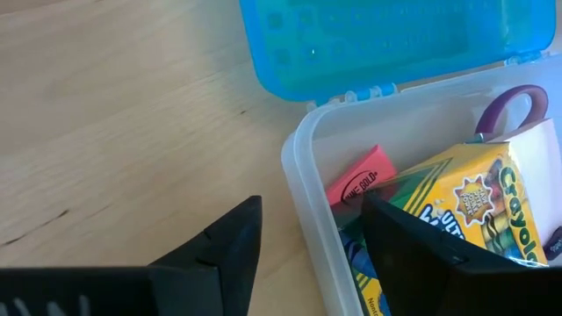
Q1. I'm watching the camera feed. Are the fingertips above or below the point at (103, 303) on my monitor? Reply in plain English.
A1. In the picture, the fingertips are above the point at (103, 303).

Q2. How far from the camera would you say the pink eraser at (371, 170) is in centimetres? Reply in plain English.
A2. Maybe 13.9 cm.

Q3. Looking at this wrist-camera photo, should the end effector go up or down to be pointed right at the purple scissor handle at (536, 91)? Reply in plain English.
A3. I'd say up.

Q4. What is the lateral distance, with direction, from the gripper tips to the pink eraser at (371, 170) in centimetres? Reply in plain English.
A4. 3.3 cm right, roughly.

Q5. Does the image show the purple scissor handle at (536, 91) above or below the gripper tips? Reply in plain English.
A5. In the image, the purple scissor handle at (536, 91) is above the gripper tips.

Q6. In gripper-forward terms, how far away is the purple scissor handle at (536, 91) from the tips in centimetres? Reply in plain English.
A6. About 9.8 cm along the axis.

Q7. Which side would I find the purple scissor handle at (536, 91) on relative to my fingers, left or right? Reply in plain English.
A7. Right, as far as I can tell.

